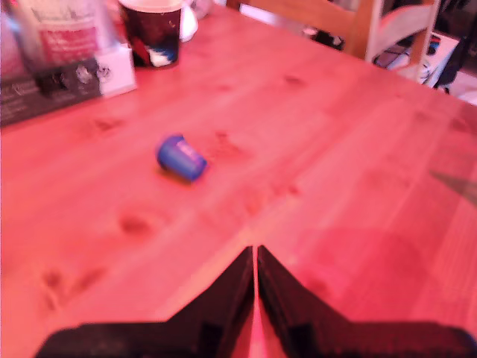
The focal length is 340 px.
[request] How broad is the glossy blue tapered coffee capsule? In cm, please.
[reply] roughly 3.0 cm
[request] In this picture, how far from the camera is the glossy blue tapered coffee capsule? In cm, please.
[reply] Estimated at 30.6 cm.
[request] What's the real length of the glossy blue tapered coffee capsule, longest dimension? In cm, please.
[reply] Roughly 4.4 cm at its longest.
